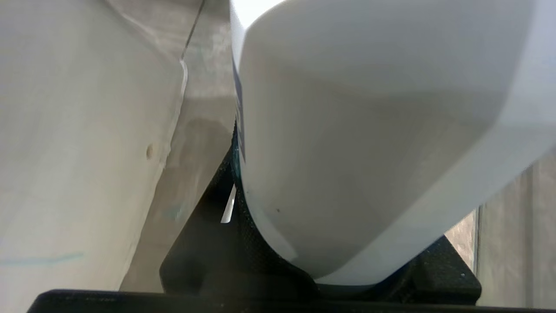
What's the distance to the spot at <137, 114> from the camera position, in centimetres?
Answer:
Its depth is about 25.8 centimetres.
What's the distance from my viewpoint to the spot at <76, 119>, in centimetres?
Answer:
Looks like 19.1 centimetres.
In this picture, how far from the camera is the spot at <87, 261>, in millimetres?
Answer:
Approximately 233 millimetres.
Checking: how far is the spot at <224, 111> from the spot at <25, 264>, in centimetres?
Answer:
roughly 22.8 centimetres
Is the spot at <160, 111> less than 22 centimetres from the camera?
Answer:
no
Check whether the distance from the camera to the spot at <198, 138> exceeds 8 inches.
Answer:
yes
